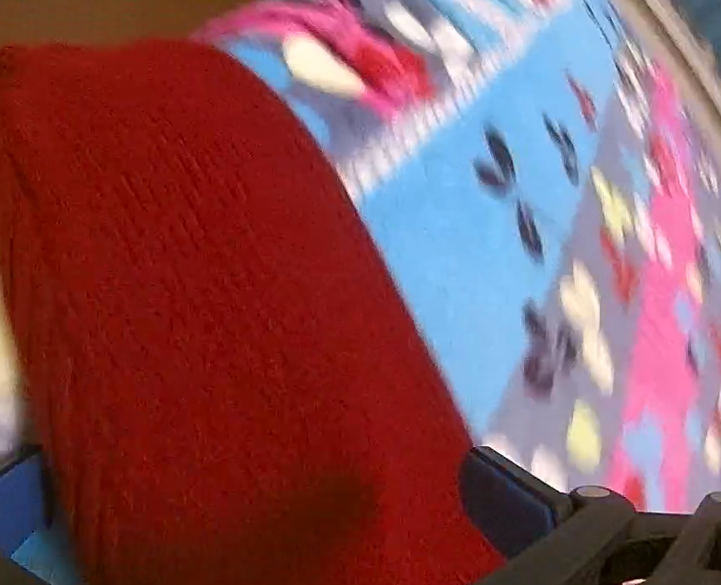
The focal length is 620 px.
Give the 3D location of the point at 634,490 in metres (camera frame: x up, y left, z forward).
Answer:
(-0.117, -0.169, 0.336)

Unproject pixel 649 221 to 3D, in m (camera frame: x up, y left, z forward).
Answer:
(0.068, -0.280, 0.545)

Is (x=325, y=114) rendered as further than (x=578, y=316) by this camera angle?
No

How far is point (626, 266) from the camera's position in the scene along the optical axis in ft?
1.467

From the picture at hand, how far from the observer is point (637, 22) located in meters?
1.478

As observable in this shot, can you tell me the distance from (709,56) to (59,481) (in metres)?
2.416

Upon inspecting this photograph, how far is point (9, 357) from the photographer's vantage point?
0.132 m

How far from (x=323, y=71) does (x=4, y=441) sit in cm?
21.3

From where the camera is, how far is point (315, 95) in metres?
0.260

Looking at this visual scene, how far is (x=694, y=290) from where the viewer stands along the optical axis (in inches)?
22.52

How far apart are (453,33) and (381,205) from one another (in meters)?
0.195

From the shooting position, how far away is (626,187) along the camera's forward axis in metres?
0.531

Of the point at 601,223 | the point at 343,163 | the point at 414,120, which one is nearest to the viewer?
the point at 343,163

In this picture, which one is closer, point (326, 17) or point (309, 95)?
point (309, 95)

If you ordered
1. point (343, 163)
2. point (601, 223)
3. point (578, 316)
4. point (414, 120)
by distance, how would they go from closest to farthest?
point (343, 163)
point (414, 120)
point (578, 316)
point (601, 223)

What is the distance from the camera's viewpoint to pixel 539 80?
0.465 m

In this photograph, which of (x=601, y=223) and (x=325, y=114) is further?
(x=601, y=223)

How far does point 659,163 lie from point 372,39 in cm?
50.9

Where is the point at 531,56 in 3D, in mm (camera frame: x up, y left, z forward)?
(193, -147, 475)

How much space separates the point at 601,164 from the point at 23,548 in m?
0.508

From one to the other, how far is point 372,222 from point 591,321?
7.44 inches

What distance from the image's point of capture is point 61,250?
14.2cm

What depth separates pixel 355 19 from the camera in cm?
31.8
